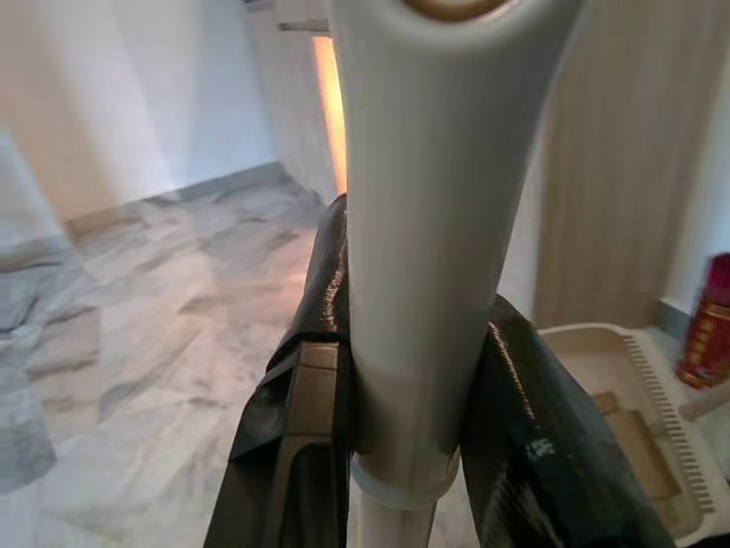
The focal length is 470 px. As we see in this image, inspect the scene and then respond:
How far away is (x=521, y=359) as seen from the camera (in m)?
0.066

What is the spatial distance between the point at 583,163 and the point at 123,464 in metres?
1.113

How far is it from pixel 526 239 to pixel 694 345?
0.434 metres

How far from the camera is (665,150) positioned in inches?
34.20

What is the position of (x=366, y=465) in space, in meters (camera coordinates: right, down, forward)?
(0.000, 0.037, 0.088)

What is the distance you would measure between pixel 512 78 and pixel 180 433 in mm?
1170

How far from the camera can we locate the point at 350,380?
74 mm

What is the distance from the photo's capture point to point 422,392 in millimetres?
70

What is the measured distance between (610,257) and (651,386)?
1.477 feet

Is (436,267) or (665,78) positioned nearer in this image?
(436,267)

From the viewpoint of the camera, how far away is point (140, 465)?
1001 millimetres

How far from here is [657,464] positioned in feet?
1.703

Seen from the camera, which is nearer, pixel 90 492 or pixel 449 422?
pixel 449 422

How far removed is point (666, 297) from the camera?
43.10 inches

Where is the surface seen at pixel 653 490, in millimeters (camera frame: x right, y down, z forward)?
(316, 243, 509)

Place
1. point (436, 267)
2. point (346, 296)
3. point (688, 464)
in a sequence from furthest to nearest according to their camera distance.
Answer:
1. point (688, 464)
2. point (346, 296)
3. point (436, 267)

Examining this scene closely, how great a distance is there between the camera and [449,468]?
0.090 m

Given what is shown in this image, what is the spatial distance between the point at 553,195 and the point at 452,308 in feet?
2.685

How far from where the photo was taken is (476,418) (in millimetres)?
73

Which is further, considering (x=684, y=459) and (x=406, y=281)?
(x=684, y=459)

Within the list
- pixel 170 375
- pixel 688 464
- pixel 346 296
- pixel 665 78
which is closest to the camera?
pixel 346 296

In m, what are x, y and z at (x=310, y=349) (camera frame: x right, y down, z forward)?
(-0.008, 0.012, 0.069)
